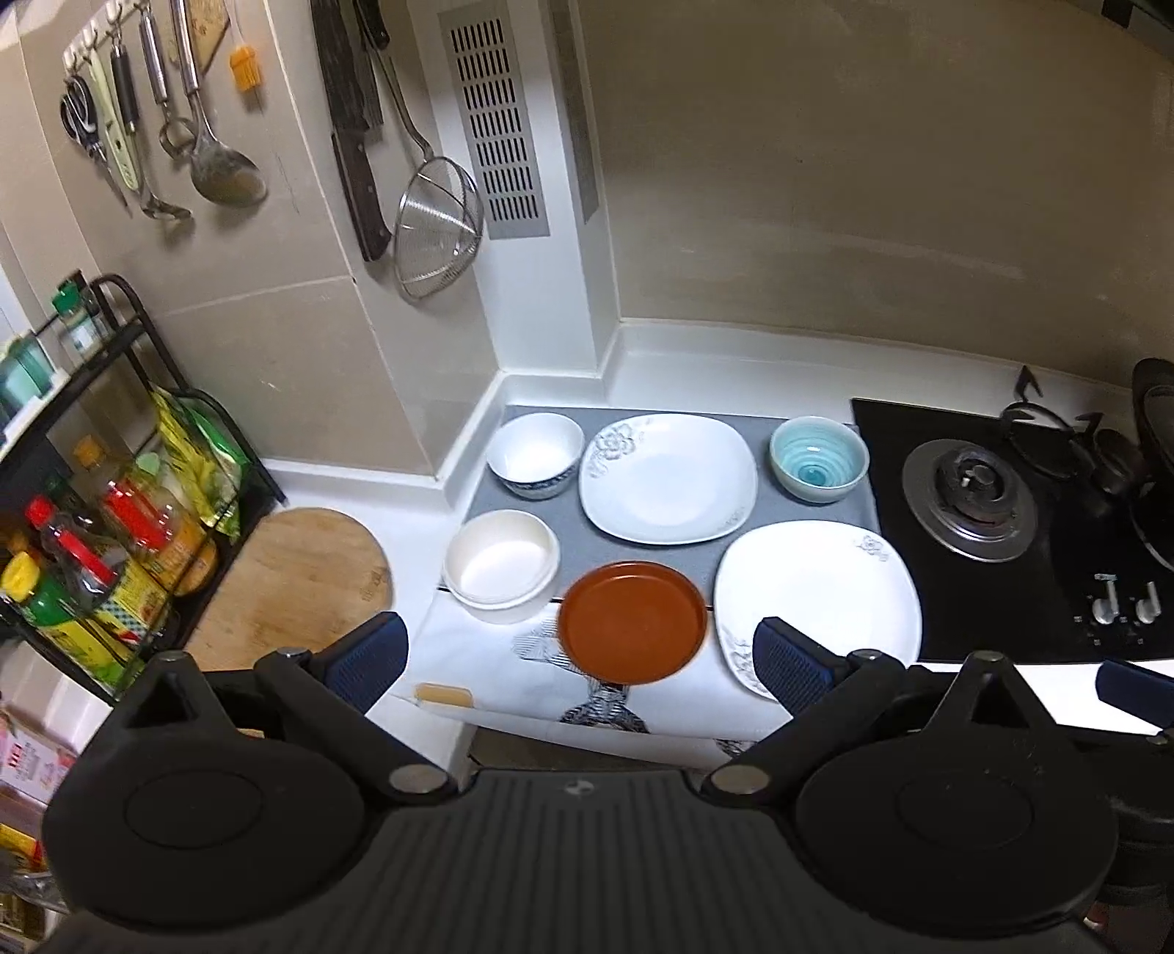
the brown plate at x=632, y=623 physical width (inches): 6.1
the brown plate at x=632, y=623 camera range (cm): 55.3
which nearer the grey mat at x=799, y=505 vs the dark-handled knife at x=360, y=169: dark-handled knife
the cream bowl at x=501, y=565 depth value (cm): 61.6
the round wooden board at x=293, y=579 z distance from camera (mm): 640
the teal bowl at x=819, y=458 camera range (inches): 25.9
